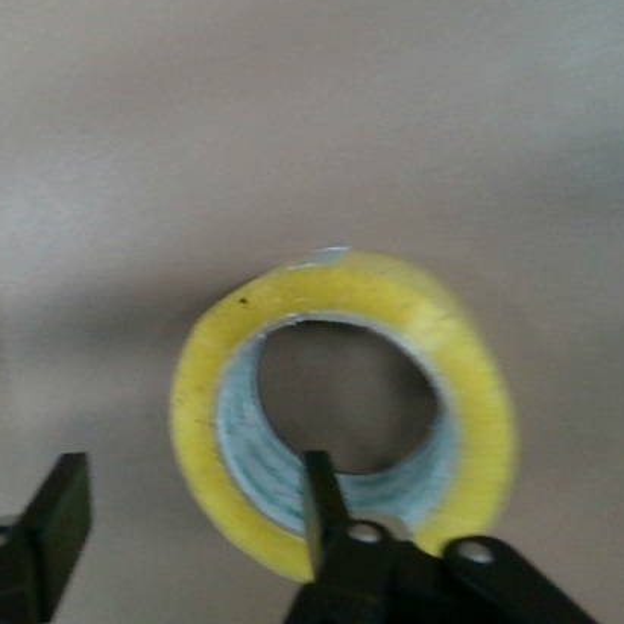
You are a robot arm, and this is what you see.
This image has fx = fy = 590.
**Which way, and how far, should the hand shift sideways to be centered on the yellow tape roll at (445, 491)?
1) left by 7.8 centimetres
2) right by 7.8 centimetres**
2

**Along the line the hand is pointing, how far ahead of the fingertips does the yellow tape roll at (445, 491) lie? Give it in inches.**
0.7 inches

